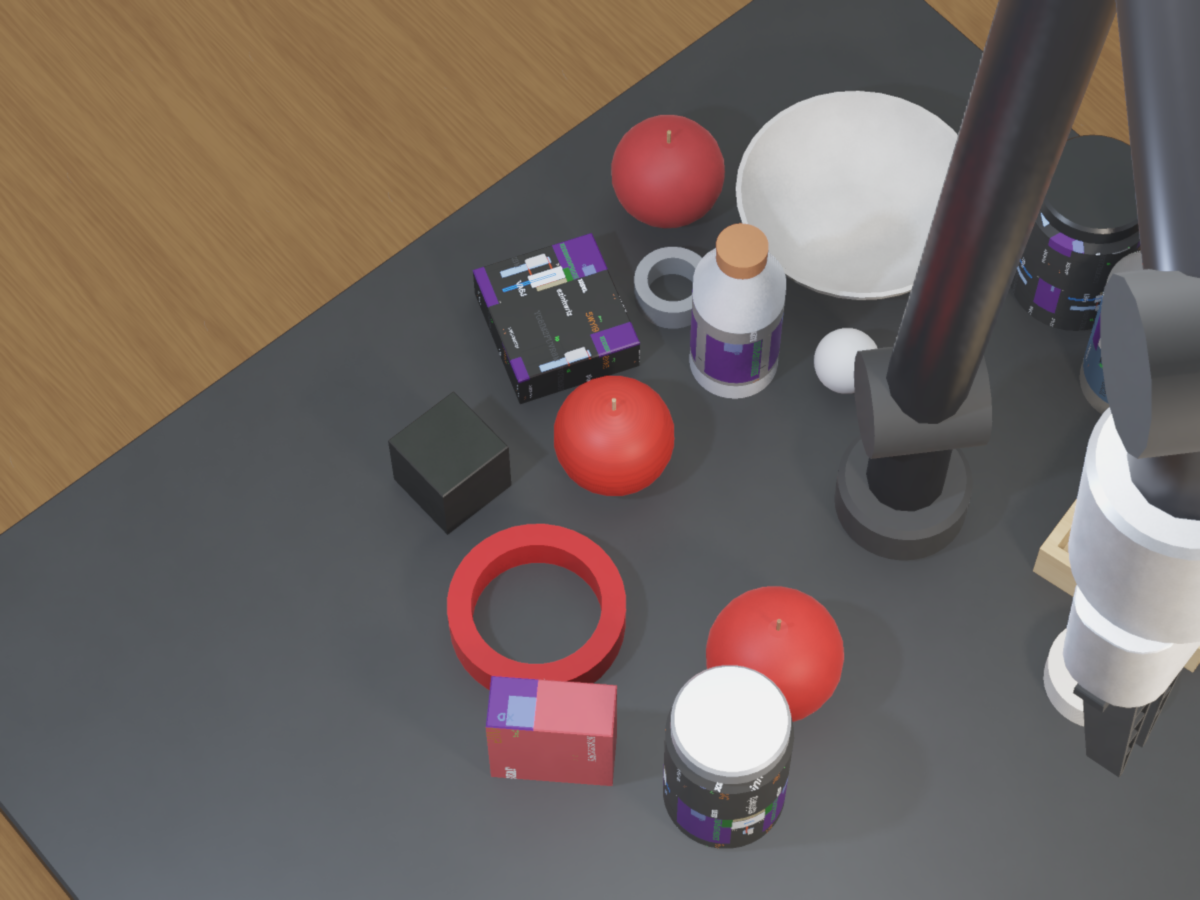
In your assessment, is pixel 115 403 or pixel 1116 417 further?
pixel 115 403

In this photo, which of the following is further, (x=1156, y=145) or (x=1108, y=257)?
(x=1108, y=257)

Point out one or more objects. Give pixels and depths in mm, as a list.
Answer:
- ball (840, 358): 1615 mm
- jar (727, 756): 1416 mm

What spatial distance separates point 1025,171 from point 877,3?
0.632 m

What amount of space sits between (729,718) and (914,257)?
39.0 centimetres

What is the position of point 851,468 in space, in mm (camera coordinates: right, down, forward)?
(148, 11, 1582)

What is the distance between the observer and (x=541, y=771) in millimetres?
1514

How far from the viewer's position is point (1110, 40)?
260.6 centimetres

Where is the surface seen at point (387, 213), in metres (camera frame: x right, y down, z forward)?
(-0.198, -0.221, 2.515)

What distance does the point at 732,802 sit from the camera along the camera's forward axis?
1438 millimetres

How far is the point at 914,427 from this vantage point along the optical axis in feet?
4.825

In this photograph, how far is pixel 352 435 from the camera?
1634 mm

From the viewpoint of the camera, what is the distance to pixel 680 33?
2.612 metres

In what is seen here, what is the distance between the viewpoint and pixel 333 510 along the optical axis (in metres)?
1.610

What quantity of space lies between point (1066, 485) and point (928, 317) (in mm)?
303

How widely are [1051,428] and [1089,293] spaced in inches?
3.34

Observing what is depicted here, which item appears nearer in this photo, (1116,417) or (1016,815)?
(1116,417)

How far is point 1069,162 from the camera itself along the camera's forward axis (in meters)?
1.590
